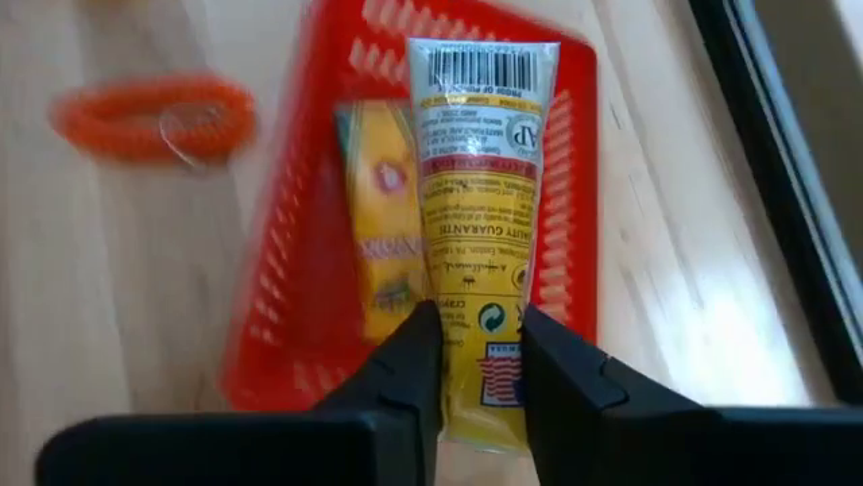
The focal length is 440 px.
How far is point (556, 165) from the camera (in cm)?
18.6
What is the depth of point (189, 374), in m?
0.152
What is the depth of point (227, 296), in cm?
16.3
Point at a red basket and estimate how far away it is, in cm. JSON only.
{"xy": [277, 311], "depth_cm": 16.1}
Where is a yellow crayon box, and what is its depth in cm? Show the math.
Pixel: (479, 203)
Endpoints: (466, 440), (483, 42)
Apparent size = √((483 − 466)² + (440 − 42)²) = 398 px
Real size ≈ 8.4 cm
Depth = focal length × real size ÷ apparent size = 440 × 8.4 ÷ 398 = 9.3 cm
